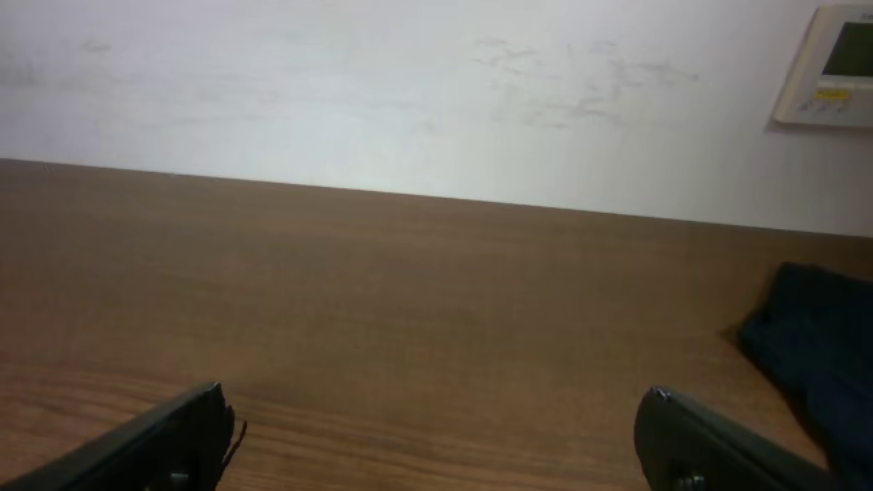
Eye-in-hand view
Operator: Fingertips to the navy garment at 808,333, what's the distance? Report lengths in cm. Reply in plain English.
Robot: Measured from the fingertips, the navy garment is 41.1 cm away.
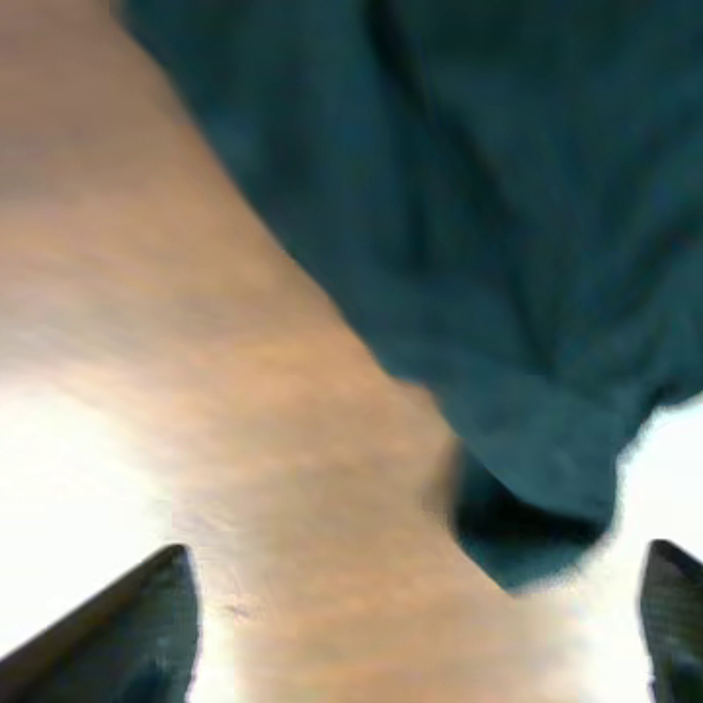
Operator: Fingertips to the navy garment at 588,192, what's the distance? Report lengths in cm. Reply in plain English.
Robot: Measured from the fingertips, the navy garment is 13.1 cm away.
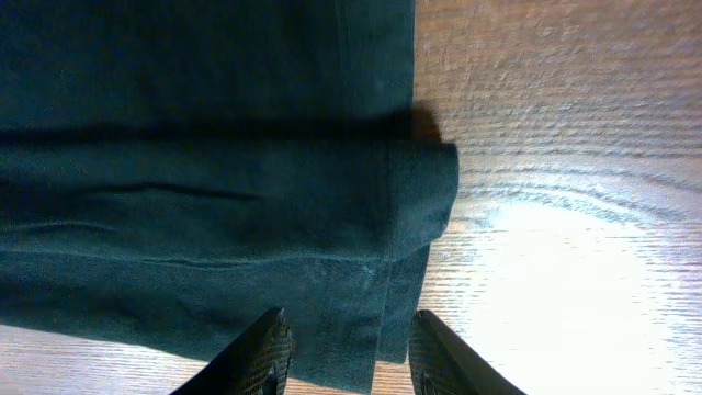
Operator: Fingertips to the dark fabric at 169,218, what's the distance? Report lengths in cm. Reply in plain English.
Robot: Measured from the fingertips, the dark fabric at 169,218 is 8.9 cm away.
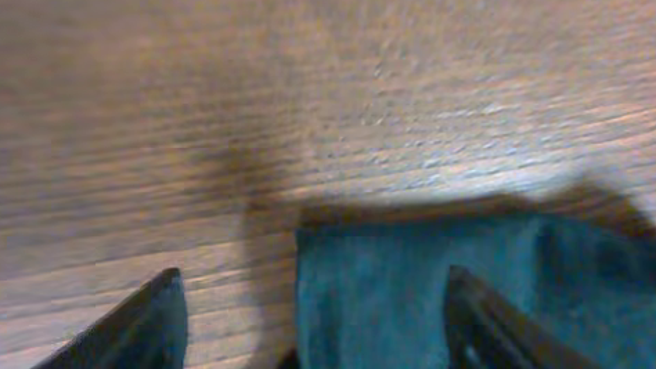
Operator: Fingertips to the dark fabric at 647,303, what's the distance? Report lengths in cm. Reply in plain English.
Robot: Measured from the fingertips, the dark fabric at 647,303 is 9.8 cm away.
